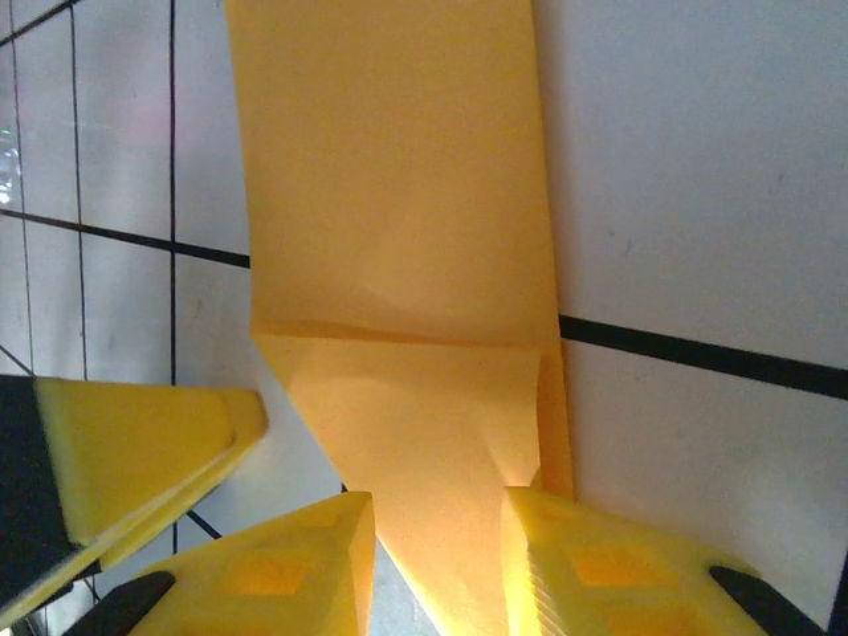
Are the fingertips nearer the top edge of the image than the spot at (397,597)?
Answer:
Yes.
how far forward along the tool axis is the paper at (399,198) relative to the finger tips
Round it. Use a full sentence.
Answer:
Along the gripper's pointing direction, the paper at (399,198) lies ahead of the fingertips by 5 centimeters.
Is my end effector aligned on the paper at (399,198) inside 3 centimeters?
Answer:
no
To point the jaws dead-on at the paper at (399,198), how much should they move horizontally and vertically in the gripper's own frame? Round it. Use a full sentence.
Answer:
To center the paper at (399,198) on the tool axis, the gripper moves 1 centimeter left and 5 centimeters up.
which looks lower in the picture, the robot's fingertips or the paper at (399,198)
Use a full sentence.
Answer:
The robot's fingertips are lower in the picture.
